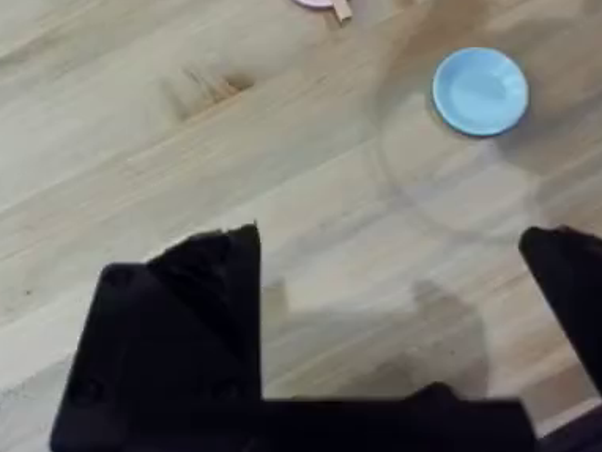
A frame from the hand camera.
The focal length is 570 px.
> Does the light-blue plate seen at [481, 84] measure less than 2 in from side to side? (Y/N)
N
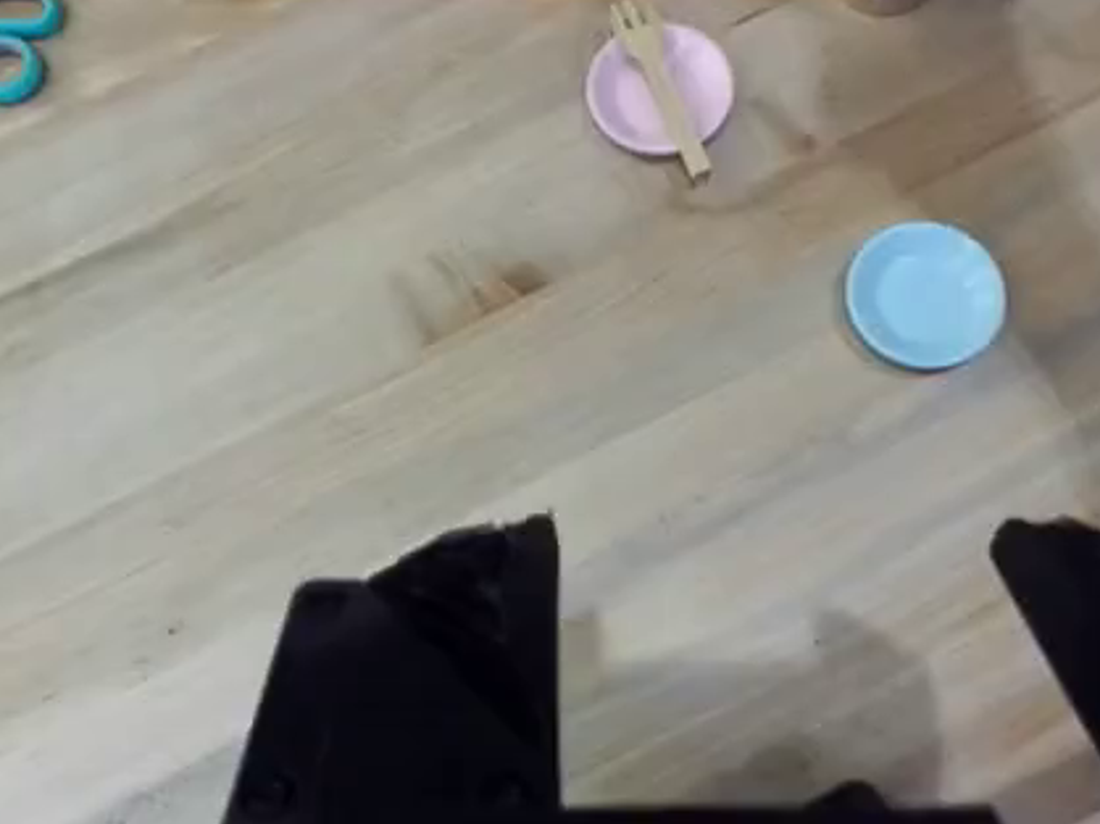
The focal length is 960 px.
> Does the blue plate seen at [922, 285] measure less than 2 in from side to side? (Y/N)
N
